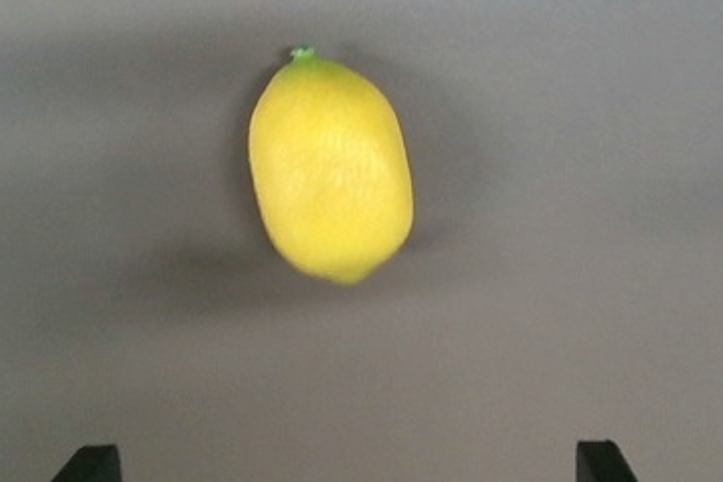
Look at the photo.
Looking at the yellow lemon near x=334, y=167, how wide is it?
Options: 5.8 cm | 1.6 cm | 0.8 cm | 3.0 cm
5.8 cm
